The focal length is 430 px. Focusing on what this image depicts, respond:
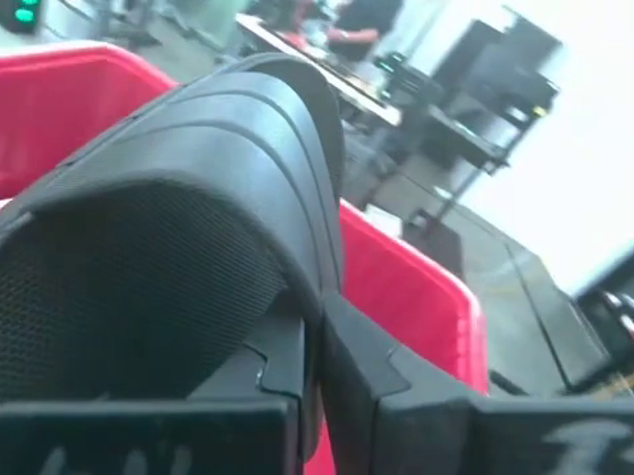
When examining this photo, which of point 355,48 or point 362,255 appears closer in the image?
point 362,255

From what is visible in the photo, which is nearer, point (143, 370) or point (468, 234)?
point (143, 370)

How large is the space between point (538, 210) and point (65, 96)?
15.033 feet

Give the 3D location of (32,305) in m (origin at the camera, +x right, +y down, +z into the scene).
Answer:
(-0.074, 0.018, 0.104)

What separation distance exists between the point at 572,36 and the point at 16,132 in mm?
4413

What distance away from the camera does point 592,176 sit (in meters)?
4.12

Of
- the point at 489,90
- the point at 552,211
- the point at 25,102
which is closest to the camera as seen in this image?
the point at 25,102

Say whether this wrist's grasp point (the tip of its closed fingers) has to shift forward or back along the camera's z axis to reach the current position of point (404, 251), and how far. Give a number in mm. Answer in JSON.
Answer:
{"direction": "forward", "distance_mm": 426}

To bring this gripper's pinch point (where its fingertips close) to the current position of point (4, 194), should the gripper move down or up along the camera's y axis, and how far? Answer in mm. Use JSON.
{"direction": "up", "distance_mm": 71}

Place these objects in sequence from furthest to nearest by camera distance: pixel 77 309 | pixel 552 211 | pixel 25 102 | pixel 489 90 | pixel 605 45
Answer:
pixel 552 211 → pixel 605 45 → pixel 489 90 → pixel 25 102 → pixel 77 309

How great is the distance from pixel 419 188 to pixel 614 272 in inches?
78.92

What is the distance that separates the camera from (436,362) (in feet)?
1.55

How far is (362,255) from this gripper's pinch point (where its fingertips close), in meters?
0.44

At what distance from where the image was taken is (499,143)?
3.22 m

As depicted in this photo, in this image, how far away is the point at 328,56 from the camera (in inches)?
125.11

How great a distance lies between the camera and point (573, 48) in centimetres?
379.7

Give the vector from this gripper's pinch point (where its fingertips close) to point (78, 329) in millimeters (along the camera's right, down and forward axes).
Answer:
(-68, 8, 7)

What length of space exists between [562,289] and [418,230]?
6.951 feet

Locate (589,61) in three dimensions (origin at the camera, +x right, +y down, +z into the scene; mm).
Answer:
(2272, -1480, 3813)

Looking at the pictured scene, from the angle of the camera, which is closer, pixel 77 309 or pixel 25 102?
pixel 77 309

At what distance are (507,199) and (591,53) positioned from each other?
138.7cm

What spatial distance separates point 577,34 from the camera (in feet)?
12.33

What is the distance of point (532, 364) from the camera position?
9.757 feet

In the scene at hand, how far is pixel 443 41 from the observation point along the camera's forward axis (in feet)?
12.04

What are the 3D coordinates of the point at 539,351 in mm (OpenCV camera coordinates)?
(1560, 806, 3189)

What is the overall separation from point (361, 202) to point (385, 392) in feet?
11.29

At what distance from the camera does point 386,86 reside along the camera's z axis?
3245mm
